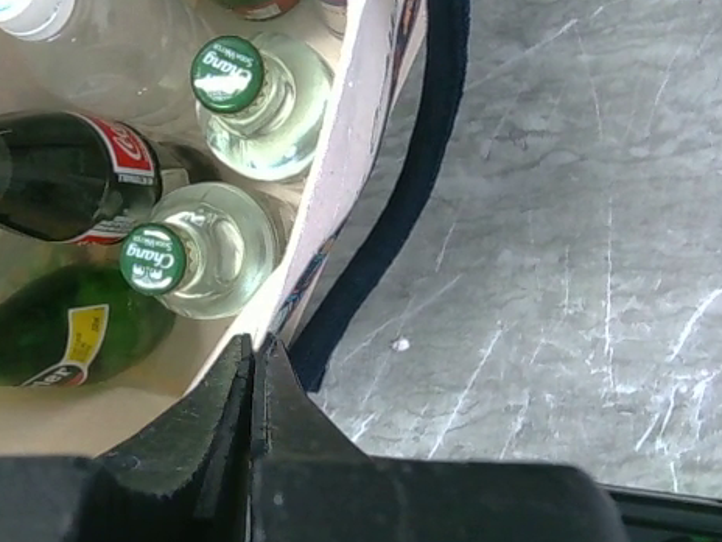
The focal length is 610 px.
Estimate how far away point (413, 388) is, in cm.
37.8
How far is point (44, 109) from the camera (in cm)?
24.5
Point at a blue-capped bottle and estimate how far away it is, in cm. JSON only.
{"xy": [112, 41], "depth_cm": 22.6}
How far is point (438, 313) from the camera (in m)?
0.37
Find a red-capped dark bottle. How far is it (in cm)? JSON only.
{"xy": [50, 176], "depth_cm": 22.6}
